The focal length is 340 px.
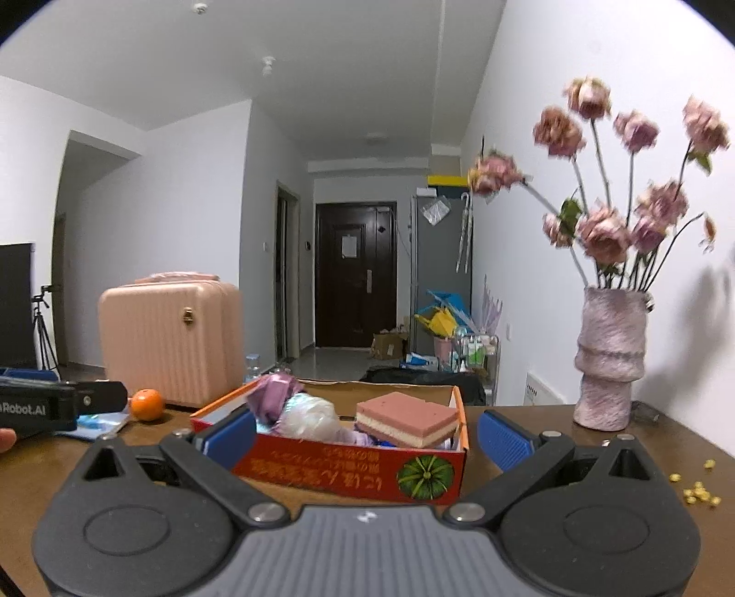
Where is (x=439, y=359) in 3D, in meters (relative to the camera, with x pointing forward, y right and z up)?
(2.830, 0.597, -0.232)

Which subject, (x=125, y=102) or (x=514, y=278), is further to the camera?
(x=125, y=102)

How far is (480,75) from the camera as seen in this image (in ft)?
6.36

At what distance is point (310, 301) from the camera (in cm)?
482.5

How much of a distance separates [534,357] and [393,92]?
8.535ft

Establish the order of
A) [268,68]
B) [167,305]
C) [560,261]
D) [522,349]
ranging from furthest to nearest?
[268,68] → [522,349] → [560,261] → [167,305]

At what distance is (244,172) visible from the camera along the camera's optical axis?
104.21 inches

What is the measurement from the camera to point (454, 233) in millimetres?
2949

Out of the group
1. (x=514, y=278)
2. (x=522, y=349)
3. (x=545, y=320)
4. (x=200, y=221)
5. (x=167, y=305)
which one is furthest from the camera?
(x=200, y=221)

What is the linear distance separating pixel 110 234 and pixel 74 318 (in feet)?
3.99

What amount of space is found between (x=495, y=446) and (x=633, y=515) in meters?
0.07

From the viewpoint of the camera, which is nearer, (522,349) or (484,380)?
(522,349)

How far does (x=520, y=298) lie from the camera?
1637 mm

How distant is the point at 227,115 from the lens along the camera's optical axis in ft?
8.35

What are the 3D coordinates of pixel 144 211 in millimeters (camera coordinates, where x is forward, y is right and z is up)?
(2750, -2253, 1205)

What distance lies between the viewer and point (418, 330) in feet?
10.13

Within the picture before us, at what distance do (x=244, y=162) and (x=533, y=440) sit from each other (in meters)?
3.14

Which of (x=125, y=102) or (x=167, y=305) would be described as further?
(x=125, y=102)

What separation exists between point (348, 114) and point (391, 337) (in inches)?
105.94

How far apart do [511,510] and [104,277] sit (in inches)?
161.84

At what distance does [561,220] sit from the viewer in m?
0.43

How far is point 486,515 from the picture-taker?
0.180 feet

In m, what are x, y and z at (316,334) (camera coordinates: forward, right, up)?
(5.057, -0.770, -0.042)
